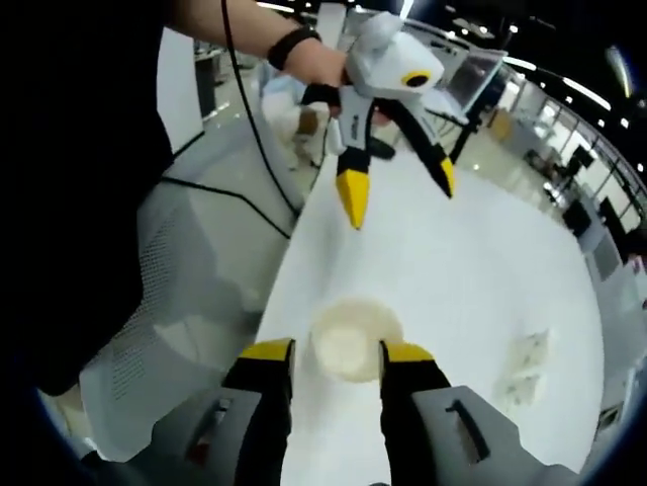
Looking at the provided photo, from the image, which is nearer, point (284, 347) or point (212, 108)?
point (284, 347)

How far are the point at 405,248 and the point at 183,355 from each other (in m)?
0.349

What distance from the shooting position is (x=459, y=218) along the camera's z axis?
40.6cm

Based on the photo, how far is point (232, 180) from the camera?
23.5cm

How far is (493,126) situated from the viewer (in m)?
3.399

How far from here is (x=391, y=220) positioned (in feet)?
1.213

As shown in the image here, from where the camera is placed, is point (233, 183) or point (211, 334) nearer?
point (211, 334)

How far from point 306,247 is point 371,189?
7.37 inches

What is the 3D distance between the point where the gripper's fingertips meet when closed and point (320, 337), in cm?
3.7

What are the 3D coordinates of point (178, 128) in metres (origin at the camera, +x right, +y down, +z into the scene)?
(-1.495, -1.136, 1.416)

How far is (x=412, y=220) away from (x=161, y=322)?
0.411 m

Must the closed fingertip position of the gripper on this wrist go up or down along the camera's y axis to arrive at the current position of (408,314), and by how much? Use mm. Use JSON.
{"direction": "down", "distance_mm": 38}

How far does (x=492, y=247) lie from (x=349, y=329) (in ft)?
1.306

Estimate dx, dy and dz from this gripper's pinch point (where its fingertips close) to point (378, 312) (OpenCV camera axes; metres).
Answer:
(0.026, 0.000, 0.044)

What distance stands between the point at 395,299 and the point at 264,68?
5.637 ft

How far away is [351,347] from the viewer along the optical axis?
154mm

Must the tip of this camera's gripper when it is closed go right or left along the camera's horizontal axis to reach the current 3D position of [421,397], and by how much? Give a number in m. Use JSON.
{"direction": "right", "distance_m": 0.018}

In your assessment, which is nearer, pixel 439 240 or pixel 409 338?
pixel 409 338

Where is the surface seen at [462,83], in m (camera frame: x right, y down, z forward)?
(0.387, -0.493, 0.420)

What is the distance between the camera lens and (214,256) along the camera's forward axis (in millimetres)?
224

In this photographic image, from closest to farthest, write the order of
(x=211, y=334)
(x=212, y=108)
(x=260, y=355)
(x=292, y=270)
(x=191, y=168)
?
1. (x=260, y=355)
2. (x=191, y=168)
3. (x=211, y=334)
4. (x=292, y=270)
5. (x=212, y=108)

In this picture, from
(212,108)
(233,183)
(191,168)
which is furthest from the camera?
(212,108)

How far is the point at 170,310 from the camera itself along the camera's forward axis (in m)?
0.168

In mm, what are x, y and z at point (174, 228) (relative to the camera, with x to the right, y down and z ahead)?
(-165, -19, 176)

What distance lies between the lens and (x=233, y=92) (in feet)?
9.228

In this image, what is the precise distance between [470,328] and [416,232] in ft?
0.627

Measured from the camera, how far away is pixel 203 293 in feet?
0.687
